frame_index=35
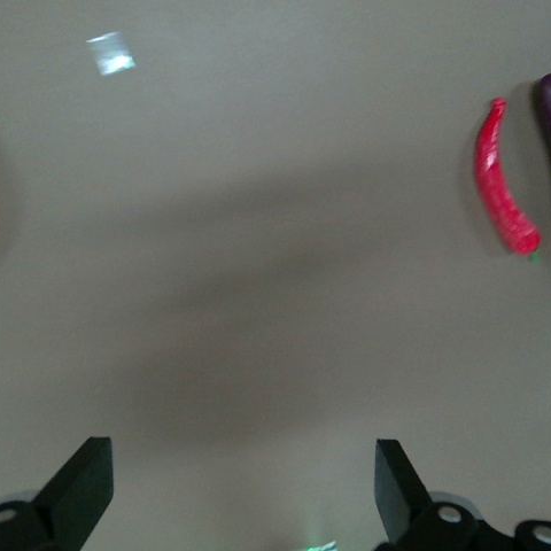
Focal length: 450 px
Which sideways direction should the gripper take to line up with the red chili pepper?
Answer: right
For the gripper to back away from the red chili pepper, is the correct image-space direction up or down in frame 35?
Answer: down
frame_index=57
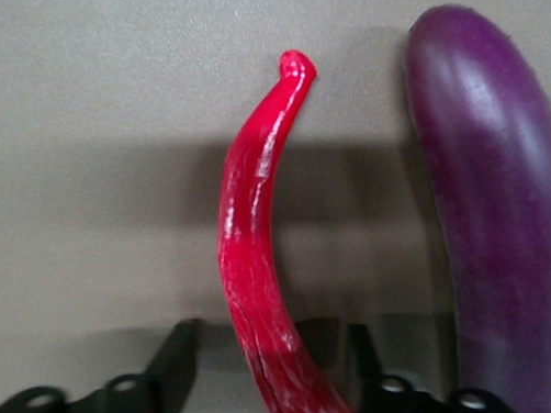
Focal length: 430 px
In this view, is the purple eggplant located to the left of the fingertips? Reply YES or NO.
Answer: NO
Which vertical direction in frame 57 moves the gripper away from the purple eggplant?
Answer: down
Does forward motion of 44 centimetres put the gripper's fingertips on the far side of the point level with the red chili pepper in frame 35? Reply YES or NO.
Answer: YES
